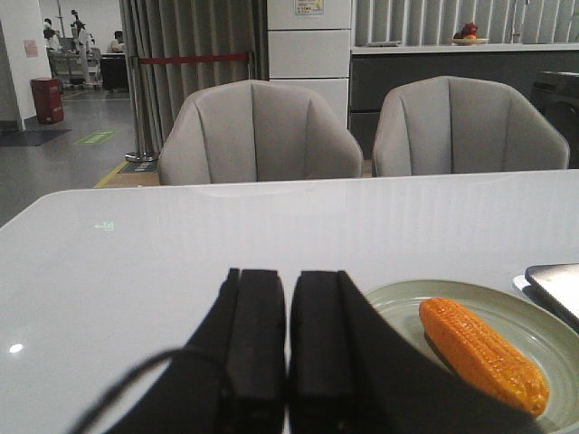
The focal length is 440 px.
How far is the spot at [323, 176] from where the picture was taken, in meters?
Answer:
It's roughly 1.11 meters from the lens.
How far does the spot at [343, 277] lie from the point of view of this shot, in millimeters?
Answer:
Roughly 106 millimeters.
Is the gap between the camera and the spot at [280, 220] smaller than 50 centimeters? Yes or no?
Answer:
No
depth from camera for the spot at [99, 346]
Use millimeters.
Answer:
Close to 420 millimeters.
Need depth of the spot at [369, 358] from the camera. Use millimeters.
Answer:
Estimated at 74 millimeters.
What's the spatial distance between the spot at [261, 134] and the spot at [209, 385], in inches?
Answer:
Just about 44 inches.
